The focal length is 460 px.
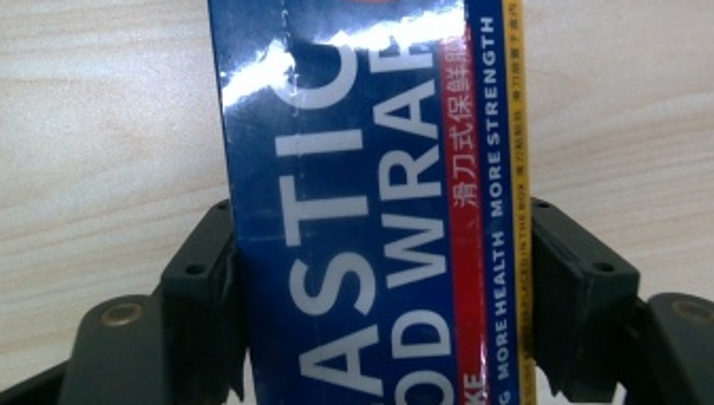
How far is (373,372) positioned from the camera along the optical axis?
0.08m

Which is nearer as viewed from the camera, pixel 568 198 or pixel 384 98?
pixel 384 98

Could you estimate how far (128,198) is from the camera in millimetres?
121

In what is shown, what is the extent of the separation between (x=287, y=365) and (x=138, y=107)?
80 millimetres

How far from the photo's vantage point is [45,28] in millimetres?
112

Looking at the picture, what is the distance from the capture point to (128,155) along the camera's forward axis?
11.9 centimetres

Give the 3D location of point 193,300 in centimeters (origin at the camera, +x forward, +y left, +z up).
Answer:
(6.9, 2.5, -1.5)

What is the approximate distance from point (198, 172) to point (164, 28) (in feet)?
0.12

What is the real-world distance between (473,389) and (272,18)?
0.07 m

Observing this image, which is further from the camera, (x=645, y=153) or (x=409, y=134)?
(x=645, y=153)

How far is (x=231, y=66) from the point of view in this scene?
0.241 feet

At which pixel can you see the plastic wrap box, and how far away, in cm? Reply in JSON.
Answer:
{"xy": [367, 198], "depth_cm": 7.6}

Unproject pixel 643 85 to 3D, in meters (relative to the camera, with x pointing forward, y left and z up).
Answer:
(0.136, -0.082, 0.034)

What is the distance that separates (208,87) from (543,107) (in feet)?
0.30

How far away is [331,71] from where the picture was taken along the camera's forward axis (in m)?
0.07

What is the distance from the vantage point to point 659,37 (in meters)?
0.13

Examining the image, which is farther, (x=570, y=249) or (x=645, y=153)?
(x=645, y=153)

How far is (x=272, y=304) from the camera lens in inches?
3.11
